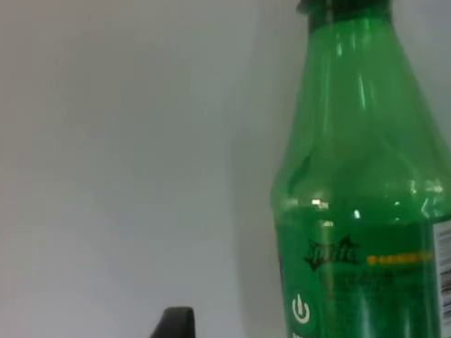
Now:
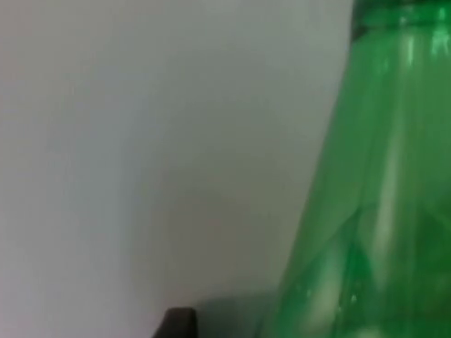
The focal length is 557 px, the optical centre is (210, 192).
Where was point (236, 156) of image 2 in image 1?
[253, 117]
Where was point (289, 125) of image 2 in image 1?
[280, 100]
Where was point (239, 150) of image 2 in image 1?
[255, 114]
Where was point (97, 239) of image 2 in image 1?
[185, 161]
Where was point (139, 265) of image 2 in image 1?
[206, 175]
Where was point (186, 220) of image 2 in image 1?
[229, 151]
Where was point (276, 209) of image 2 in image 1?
[276, 144]
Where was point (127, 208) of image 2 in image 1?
[199, 145]
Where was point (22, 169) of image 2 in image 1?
[149, 126]
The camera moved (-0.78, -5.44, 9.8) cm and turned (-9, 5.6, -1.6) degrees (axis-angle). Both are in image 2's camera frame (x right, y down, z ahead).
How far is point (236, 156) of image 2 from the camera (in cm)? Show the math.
In image 1: (253, 117)
Lens distortion: small
With the camera's turn undone = (253, 117) rotated by (9, -5.6, 1.6) degrees = (202, 26)
Shift in y = 26 − 156 = -130 px
Pixels from centre = 26 − 192 = -166 px
Depth = (focal length × move down − pixels from centre × move ahead) / shift = (557 × (-5.44) − (-166) × 9.8) / (-130) = (-3030.08 − (-1626.8)) / (-130) = -1403.28 / (-130) = 10.8 cm
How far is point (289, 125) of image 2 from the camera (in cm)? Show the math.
In image 1: (280, 100)
Lens distortion: small
With the camera's turn undone = (280, 100) rotated by (9, -5.6, 1.6) degrees = (231, 9)
Shift in y = 9 − 125 = -116 px
Pixels from centre = 9 − 192 = -183 px
Depth = (focal length × move down − pixels from centre × move ahead) / shift = (557 × (-5.44) − (-183) × 9.8) / (-116) = (-3030.08 − (-1793.4)) / (-116) = -1236.68 / (-116) = 10.7 cm
